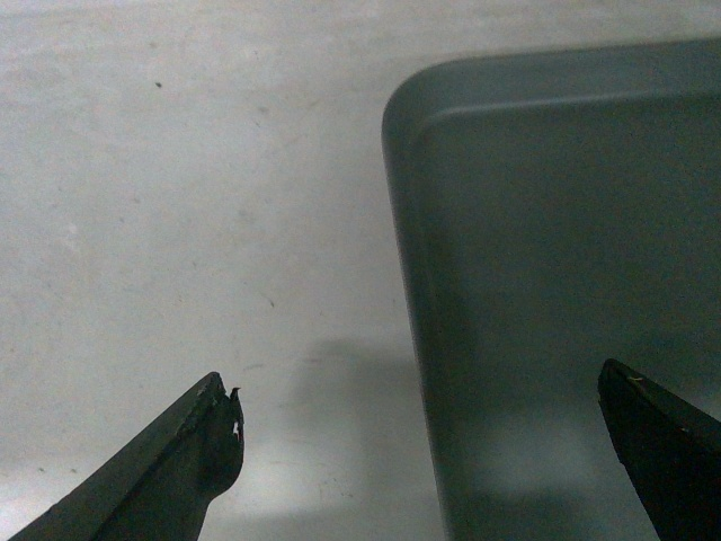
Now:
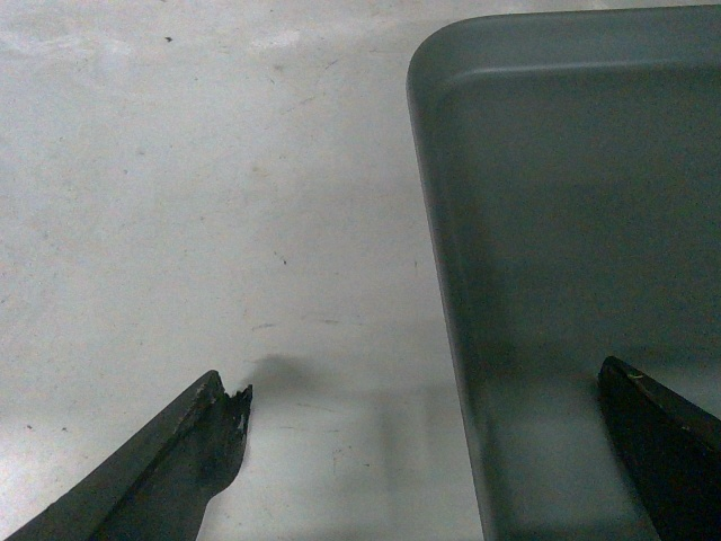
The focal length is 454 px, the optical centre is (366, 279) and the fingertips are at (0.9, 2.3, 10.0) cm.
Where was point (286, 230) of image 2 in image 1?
[273, 272]
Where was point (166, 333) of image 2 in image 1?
[164, 375]
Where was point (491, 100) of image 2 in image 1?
[463, 137]
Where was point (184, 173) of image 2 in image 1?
[176, 218]
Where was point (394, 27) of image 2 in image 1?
[373, 65]
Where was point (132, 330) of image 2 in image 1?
[133, 374]
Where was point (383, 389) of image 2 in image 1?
[365, 423]
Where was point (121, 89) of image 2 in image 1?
[115, 137]
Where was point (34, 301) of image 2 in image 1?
[41, 349]
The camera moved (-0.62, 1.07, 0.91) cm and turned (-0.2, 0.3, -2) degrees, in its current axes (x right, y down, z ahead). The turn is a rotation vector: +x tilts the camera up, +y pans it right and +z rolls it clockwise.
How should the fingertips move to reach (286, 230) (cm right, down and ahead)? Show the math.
Match in image 1: (273, 272)
Lens distortion: small
Without the rotation = (273, 272) rotated by (0.2, -0.3, 2) degrees = (271, 267)
Shift in y = 267 − 230 = 37 px
Pixels from centre = 267 − 279 = -12 px
Depth = (focal length × move down − pixels from centre × move ahead) ÷ shift = (454 × 1.07 − (-12) × 0.91) ÷ 37 = (485.78 − (-10.92)) ÷ 37 = 496.7 ÷ 37 = 13.4 cm
Right of the camera = (x − centre x) × depth ÷ focal length = (286 − 366) × 13.4 ÷ 454 = -2.4 cm
Down from the camera = (y − centre y) × depth ÷ focal length = (230 − 279) × 13.4 ÷ 454 = -1.4 cm
From the fingertips = (right, down, depth) − fingertips = (-2.4, -1.4, 13.4) − (0.9, 2.3, 10.0) = (-3.3, -3.7, 3.4) cm
Between the fingers? no
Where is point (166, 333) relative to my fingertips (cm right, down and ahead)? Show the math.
Match in image 1: (164, 375)
Lens distortion: small
Without the rotation = (164, 375) rotated by (0.2, -0.3, 2) degrees = (158, 366)
Shift in y = 366 − 333 = 33 px
Pixels from centre = 366 − 279 = 87 px
Depth = (focal length × move down − pixels from centre × move ahead) ÷ shift = (454 × 1.07 − 87 × 0.91) ÷ 33 = (485.78 − 79.17) ÷ 33 = 406.61 ÷ 33 = 12.3 cm
Right of the camera = (x − centre x) × depth ÷ focal length = (166 − 366) × 12.3 ÷ 454 = -5.4 cm
Down from the camera = (y − centre y) × depth ÷ focal length = (333 − 279) × 12.3 ÷ 454 = 1.5 cm
From the fingertips = (right, down, depth) − fingertips = (-5.4, 1.5, 12.3) − (0.9, 2.3, 10.0) = (-6.3, -0.8, 2.3) cm
Between the fingers? no
